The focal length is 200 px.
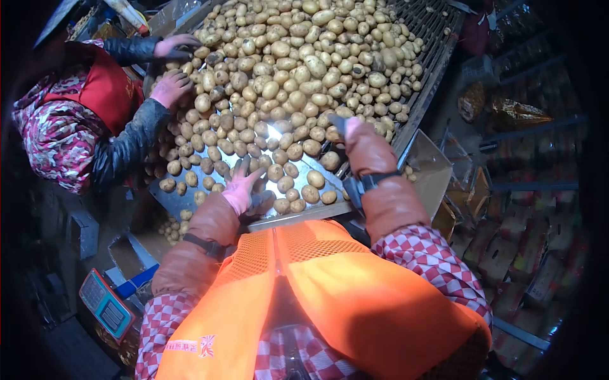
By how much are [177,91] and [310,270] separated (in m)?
0.528

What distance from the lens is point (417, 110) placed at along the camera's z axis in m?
0.549

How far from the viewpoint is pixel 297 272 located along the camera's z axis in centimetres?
21.7

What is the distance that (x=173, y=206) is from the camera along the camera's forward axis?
21.83 inches

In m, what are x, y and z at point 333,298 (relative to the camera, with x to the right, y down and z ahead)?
(0.036, 0.115, 0.168)

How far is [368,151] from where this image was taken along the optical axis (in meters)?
0.377

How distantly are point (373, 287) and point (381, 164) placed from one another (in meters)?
0.259

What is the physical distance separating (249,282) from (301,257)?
3.04 inches

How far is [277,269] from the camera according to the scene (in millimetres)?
231

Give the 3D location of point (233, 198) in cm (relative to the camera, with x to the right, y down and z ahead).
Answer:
(-15.2, 3.5, 44.0)

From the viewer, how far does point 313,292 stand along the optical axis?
18.1 centimetres

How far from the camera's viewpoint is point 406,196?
1.037 feet

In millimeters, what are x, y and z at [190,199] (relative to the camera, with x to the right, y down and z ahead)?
(-344, 51, 558)

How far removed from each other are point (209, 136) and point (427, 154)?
2.577 ft

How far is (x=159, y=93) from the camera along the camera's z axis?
389 millimetres

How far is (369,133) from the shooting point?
15.20 inches
